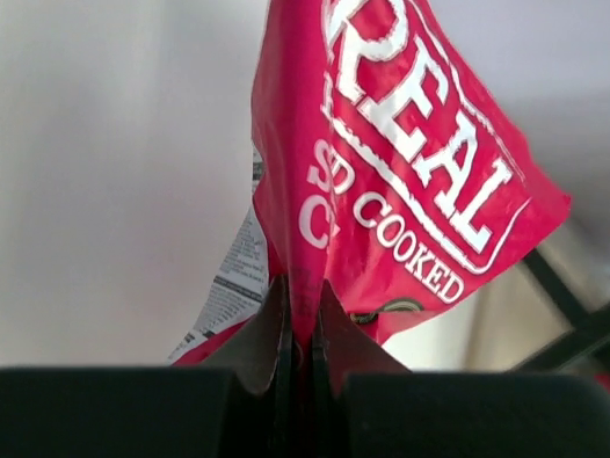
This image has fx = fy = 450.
The camera is separated from the surface at (451, 318) by 18.3 inches.
The distance separating the surface at (408, 191) and the surface at (557, 72) is roughly 13.1 inches.
distance from the surface at (276, 256) to the surface at (110, 283) is roughly 6.0 inches
The surface at (589, 252) sits 28.6 inches from the camera.
